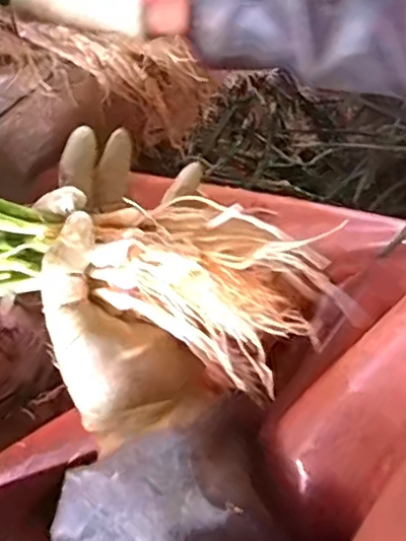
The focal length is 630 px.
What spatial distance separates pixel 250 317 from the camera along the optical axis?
0.34m

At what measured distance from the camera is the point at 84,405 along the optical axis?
342 mm

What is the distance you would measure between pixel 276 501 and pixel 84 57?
1.150 ft

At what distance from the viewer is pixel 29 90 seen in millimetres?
493

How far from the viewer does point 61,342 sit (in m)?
0.33

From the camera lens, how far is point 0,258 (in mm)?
328

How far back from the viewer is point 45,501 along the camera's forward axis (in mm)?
400

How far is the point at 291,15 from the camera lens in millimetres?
343

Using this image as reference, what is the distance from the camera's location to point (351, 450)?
1.063ft

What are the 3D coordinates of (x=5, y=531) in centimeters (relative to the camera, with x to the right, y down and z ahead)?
(-11.3, 14.0, 38.5)

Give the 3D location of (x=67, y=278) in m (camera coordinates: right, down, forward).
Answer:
(-0.068, 0.002, 0.316)

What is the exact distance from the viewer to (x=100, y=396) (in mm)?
335

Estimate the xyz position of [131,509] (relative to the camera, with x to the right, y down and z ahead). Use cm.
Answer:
(-3.5, 10.3, 31.6)
